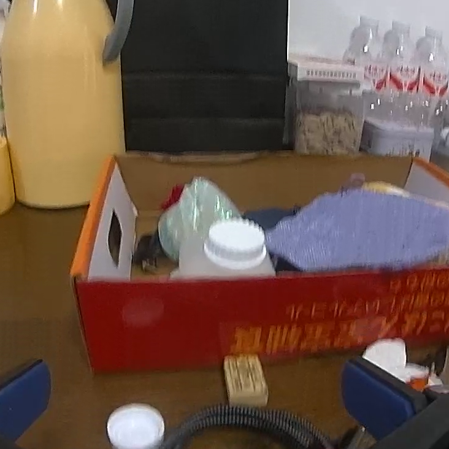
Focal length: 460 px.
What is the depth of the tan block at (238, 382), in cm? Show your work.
Actual size ≈ 2.4 cm
Edges: (224, 384), (265, 379)
Size in pixels = √((265 - 224)² + (384 - 379)²) = 41 px
Distance = focal length · actual size / size in pixels = 460 · 2.4 / 41 = 26.9 cm
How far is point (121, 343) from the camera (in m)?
0.26
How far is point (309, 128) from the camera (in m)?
0.62
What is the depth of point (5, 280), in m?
0.37
